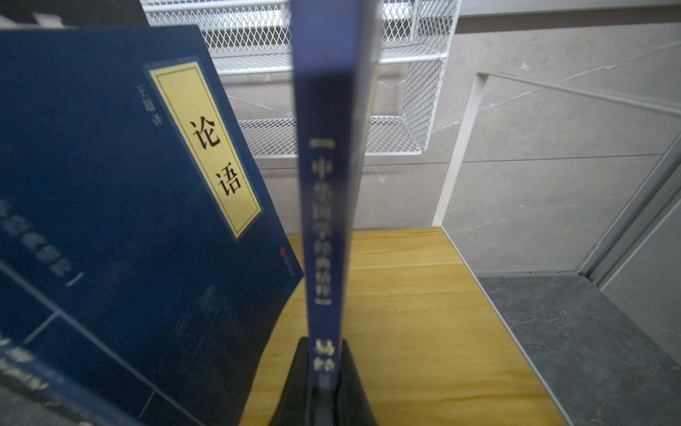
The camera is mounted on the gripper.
**As seen in the photo, which lies farther from the camera: pixel <192, 150> or pixel <256, 274>?**
pixel <256, 274>

**Depth of pixel <109, 195> from the viewer, in m? Leave out the unit.**
0.089

**Estimate how far from the lens pixel <87, 147> is. In m, please. Leave out the unit.**
0.084

**Estimate the camera's range to pixel <165, 149>. In m, please. Leave out the unit.**
0.111

**Distance between pixel <256, 274> and pixel <508, 310> please
In m, please. Leave out the unit.**
0.469

**I need the actual distance from pixel <109, 195> to pixel <87, 147>, not the on-screen one. In m, please. Leave out the unit.**
0.017

**Quick one: depth of pixel <508, 310>, in m? Leave out the unit.**
0.424

